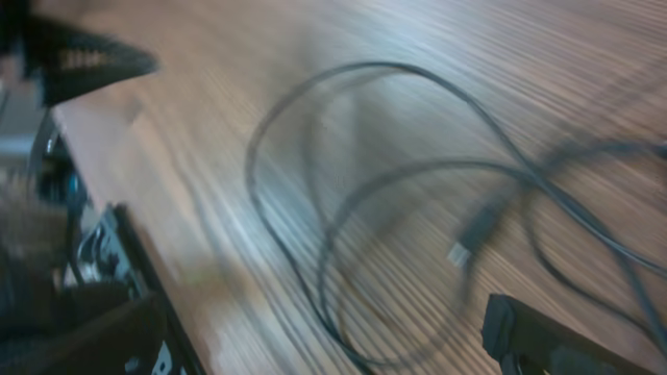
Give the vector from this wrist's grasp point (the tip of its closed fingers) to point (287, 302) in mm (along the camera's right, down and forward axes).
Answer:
(-36, 61, 185)

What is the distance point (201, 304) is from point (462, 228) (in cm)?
26.6

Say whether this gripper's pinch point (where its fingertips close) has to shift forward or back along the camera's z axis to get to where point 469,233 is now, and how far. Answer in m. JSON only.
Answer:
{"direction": "forward", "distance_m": 0.113}

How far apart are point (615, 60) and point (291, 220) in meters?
0.235

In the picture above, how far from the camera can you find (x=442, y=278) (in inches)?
8.42

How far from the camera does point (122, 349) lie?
0.248ft

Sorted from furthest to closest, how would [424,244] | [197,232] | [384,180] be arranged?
1. [197,232]
2. [384,180]
3. [424,244]

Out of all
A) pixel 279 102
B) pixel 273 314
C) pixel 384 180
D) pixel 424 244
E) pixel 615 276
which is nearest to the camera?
pixel 615 276

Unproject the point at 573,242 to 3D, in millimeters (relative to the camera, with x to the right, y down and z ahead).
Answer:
(130, 30, 178)

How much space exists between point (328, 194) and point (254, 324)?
13.6 cm

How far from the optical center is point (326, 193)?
0.270 metres

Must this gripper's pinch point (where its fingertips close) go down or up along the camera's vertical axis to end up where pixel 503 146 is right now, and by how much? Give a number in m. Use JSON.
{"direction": "up", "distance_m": 0.059}

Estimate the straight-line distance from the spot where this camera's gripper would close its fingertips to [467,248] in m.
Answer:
0.141

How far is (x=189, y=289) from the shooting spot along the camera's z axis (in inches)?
13.97

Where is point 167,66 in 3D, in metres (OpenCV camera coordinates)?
(-0.209, -0.154, 0.430)

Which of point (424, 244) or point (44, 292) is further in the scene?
point (44, 292)

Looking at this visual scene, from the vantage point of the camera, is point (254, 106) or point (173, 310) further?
point (173, 310)

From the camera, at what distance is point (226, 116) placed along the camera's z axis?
0.351m

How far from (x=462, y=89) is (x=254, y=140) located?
0.624 ft

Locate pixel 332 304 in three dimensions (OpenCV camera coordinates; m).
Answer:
(0.002, 0.089, 0.256)

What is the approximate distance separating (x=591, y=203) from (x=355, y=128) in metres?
0.155

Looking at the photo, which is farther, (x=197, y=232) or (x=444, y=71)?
(x=197, y=232)

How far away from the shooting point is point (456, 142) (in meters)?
0.218

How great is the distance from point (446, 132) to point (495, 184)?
0.046 m

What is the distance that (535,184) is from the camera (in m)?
0.191

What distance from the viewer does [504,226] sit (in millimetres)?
197

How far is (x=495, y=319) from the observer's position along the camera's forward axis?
9.2 cm
